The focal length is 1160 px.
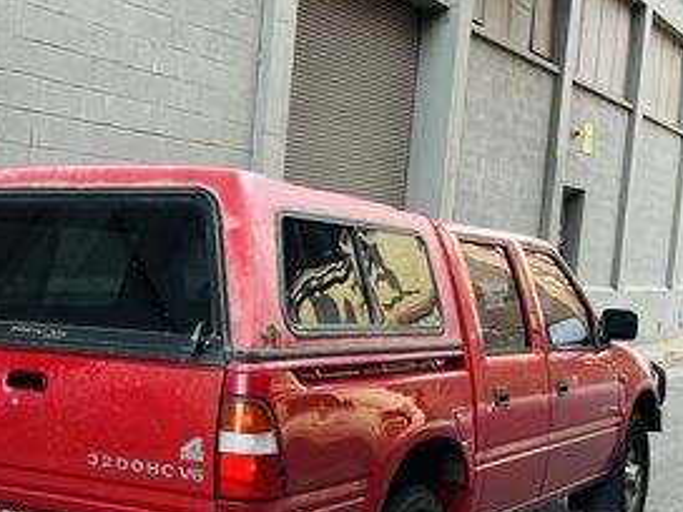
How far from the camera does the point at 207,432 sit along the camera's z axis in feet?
11.5

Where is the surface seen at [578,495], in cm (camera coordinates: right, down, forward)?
(136, 139, 690)

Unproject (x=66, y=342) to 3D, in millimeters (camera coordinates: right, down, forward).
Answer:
(-917, 290, 3795)

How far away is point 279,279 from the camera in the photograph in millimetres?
3832

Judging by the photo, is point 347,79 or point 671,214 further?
point 671,214

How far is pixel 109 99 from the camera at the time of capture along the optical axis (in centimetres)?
884

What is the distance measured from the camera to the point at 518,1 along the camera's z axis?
16.9m

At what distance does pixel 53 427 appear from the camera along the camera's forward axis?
12.3 ft

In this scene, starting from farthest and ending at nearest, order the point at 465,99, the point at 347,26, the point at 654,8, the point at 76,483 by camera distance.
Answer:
the point at 654,8 > the point at 465,99 > the point at 347,26 > the point at 76,483

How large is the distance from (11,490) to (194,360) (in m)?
0.84

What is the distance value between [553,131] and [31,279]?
14.9 metres

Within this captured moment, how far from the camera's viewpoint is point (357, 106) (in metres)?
13.2

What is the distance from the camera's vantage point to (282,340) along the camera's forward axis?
3.70 m

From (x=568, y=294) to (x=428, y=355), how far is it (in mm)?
2106

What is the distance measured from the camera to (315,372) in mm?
3799

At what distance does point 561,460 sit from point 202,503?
2906 mm

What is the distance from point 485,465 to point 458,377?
18.1 inches

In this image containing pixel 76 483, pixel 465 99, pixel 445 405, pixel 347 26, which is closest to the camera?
pixel 76 483

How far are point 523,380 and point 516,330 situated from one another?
0.26 meters

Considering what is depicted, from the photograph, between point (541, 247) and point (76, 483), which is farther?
point (541, 247)

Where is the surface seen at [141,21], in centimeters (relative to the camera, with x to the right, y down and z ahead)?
(-158, -186, 916)

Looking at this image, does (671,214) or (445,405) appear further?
(671,214)

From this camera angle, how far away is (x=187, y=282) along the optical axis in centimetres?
382
